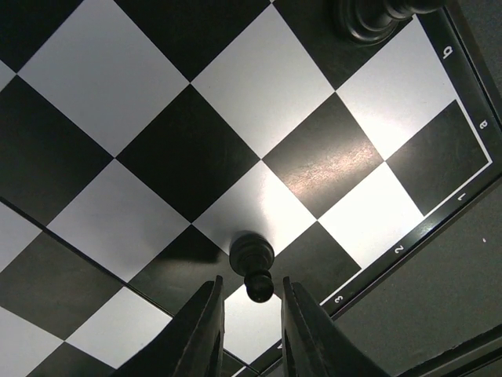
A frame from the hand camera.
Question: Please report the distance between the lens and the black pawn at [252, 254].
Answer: about 104 millimetres

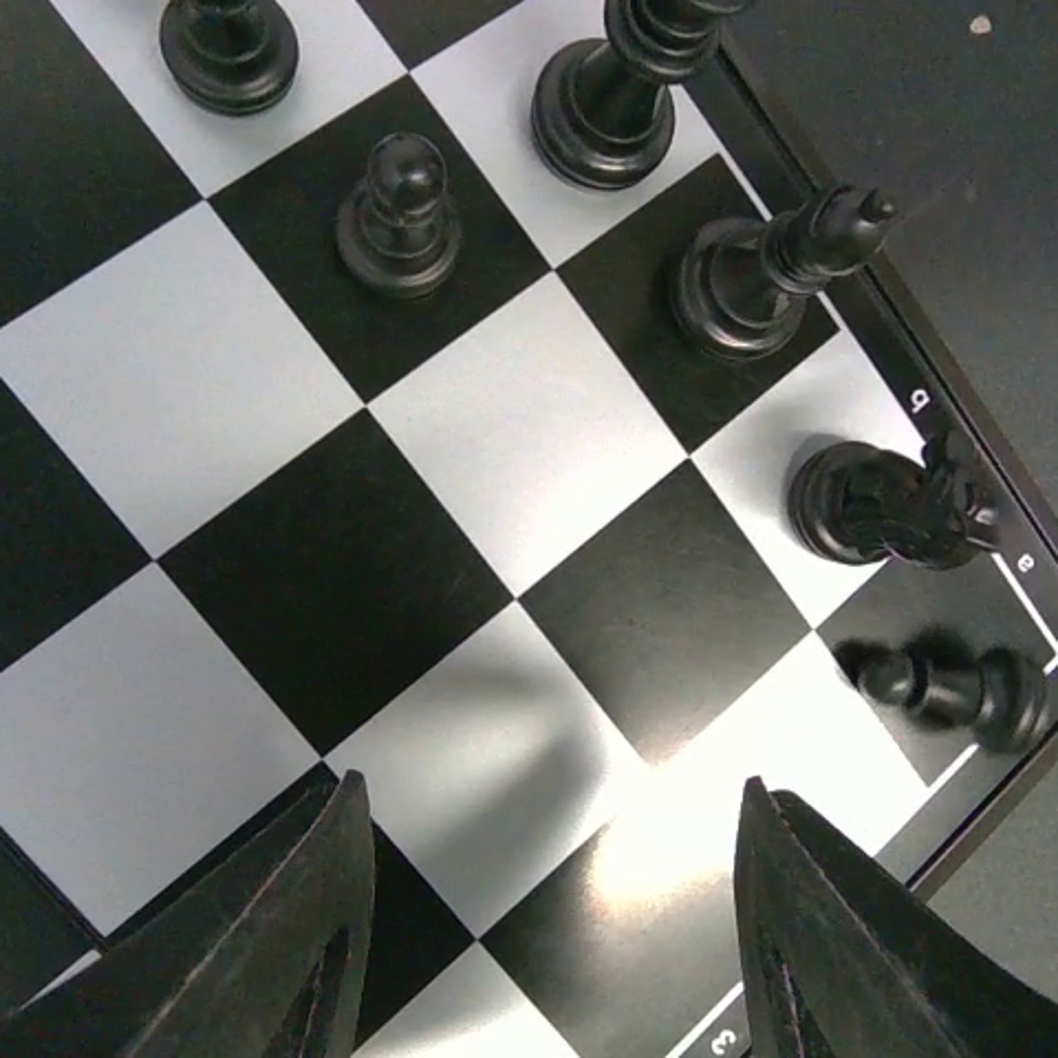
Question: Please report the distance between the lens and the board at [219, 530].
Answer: about 105 millimetres

